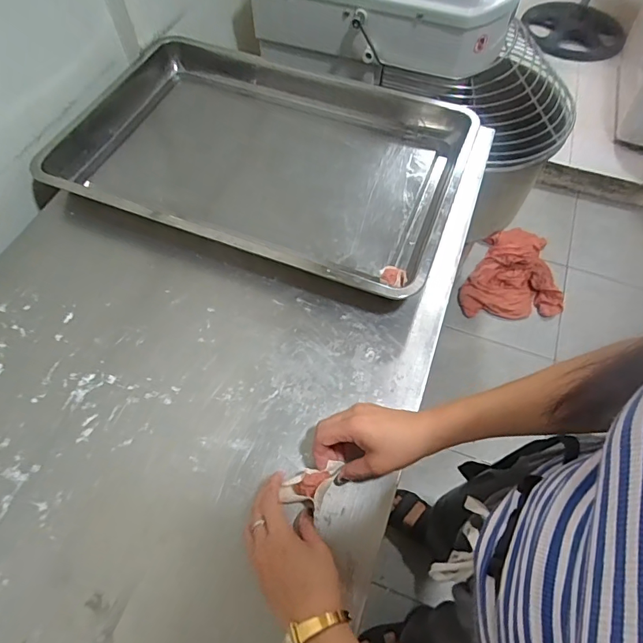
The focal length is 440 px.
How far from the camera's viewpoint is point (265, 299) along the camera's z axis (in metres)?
0.59

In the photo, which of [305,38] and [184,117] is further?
[305,38]

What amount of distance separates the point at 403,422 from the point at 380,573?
0.90 meters

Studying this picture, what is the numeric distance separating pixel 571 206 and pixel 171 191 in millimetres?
1701

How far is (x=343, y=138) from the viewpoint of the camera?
748 mm

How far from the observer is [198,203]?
67.2 cm

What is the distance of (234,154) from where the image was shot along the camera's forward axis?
2.479 ft

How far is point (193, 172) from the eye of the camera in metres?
0.71

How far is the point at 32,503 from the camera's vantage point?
46.2cm

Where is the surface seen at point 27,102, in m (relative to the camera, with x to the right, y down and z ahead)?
(-0.450, -0.335, 0.674)

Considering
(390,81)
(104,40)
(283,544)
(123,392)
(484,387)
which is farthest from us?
(484,387)

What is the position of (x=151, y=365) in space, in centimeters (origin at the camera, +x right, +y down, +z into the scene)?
(-20.8, 5.4, 53.8)

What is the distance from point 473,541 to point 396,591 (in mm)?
887

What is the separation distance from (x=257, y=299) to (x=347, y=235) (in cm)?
16.7

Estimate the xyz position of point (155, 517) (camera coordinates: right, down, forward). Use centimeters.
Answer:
(-17.2, 20.3, 45.7)

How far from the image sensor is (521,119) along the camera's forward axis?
0.95 meters

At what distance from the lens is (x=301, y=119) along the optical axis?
779 millimetres

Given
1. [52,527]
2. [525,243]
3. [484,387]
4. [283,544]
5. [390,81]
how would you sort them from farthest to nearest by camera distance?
[525,243]
[484,387]
[390,81]
[52,527]
[283,544]

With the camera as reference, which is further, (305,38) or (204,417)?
(305,38)

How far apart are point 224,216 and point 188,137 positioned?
221 millimetres

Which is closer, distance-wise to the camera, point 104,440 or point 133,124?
point 104,440

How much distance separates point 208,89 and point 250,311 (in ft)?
1.65

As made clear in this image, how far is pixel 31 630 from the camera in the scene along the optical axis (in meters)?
0.41
